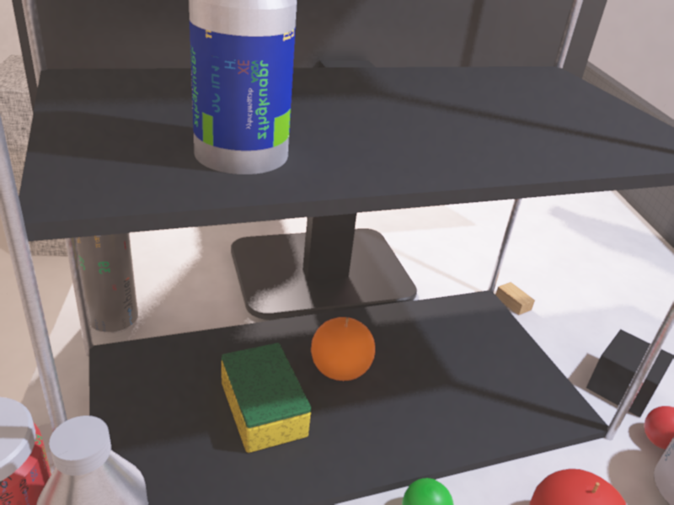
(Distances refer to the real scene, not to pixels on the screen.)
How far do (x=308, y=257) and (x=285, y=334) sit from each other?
0.369 feet

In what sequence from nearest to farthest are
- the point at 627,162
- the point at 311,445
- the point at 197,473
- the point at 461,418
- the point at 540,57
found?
the point at 627,162, the point at 197,473, the point at 311,445, the point at 461,418, the point at 540,57

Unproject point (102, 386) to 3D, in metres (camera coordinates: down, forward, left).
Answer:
(0.130, 0.589, 0.228)

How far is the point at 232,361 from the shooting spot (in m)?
0.580

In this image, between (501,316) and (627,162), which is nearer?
(627,162)

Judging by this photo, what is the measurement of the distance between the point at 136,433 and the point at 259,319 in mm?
205

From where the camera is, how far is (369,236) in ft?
2.844

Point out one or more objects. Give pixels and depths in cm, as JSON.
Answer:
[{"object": "can", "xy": [109, 281], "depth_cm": 62.5}, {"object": "block", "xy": [515, 298], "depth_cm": 76.5}, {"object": "sponge", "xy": [264, 396], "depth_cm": 54.7}, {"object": "box", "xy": [623, 369], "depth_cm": 62.9}]

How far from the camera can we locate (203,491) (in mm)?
507

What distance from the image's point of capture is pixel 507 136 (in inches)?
17.71

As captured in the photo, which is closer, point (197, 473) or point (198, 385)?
point (197, 473)

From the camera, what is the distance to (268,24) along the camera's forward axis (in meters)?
0.316

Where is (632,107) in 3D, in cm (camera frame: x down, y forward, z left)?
(-12.9, 53.8, -26.1)

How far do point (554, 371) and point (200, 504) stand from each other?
39.9 cm

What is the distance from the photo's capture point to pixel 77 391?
23.41 inches

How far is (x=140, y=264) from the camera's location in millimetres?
776

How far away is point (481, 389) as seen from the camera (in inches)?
25.06

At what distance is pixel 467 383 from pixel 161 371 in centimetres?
31.6
